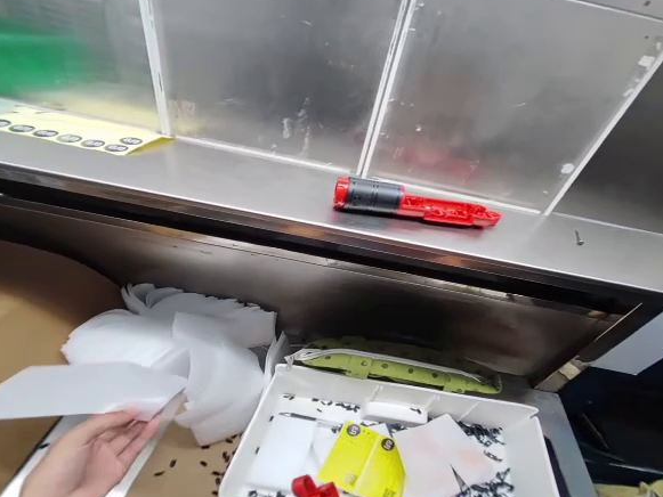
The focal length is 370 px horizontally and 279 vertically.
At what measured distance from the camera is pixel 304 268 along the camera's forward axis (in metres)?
0.59

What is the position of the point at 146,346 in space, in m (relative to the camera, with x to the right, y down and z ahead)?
(-0.251, 0.180, 0.546)

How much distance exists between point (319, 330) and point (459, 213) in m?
0.45

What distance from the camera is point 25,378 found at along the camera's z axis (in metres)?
0.44

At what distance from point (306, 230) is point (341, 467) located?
403mm

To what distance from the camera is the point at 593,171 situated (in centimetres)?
36.1

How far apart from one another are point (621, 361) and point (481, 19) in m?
0.69

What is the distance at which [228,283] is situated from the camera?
62.4 cm

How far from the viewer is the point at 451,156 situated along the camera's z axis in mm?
381

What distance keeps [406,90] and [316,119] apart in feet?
0.32

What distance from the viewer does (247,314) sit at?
2.029 ft

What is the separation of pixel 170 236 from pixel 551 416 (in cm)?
72.2

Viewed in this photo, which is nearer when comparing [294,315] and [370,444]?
[370,444]

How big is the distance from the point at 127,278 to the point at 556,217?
650mm

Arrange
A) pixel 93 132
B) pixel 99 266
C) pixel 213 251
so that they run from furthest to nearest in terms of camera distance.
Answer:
pixel 99 266, pixel 213 251, pixel 93 132

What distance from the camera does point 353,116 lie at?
0.38 m

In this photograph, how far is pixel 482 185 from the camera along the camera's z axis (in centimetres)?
39.6

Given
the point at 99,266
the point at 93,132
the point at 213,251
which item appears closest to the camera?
the point at 93,132

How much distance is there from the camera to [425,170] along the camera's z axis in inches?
15.59

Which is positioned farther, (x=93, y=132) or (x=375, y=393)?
(x=375, y=393)

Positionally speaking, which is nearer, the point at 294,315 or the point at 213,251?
the point at 213,251

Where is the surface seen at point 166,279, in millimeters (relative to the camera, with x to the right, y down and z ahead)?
(-263, 68, 644)

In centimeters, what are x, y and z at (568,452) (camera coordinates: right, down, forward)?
(36.4, 41.6, 50.8)
